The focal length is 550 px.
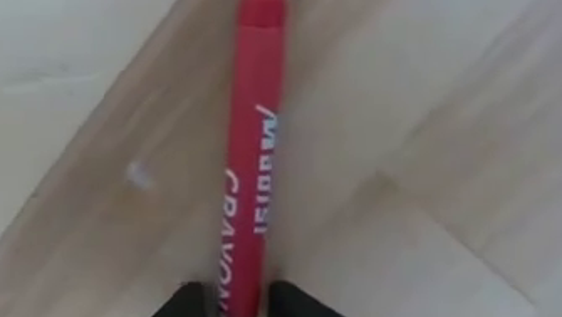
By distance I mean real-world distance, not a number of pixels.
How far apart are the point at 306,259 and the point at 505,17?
0.049 metres

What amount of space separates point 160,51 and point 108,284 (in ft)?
0.142

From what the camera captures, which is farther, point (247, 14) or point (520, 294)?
point (520, 294)

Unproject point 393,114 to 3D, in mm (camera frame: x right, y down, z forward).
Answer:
(18, -7, 93)

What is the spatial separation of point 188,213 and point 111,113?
22mm

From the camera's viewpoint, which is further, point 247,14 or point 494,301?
point 494,301

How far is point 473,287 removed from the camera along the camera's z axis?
0.105 metres

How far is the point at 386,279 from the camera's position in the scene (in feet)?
0.335

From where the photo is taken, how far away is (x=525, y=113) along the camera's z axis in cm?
9.6

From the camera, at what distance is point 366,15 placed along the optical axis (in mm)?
88

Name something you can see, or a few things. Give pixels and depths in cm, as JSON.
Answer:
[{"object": "red crayon", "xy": [249, 161], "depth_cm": 8.8}]

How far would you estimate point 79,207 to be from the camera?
0.297 ft

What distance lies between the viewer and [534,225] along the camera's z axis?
10.3 cm

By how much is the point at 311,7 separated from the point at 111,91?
0.110 ft

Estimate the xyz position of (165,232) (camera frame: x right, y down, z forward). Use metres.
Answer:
(-0.021, 0.013, 0.094)

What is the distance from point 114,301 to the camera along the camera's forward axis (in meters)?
0.097

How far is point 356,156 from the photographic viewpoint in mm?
95
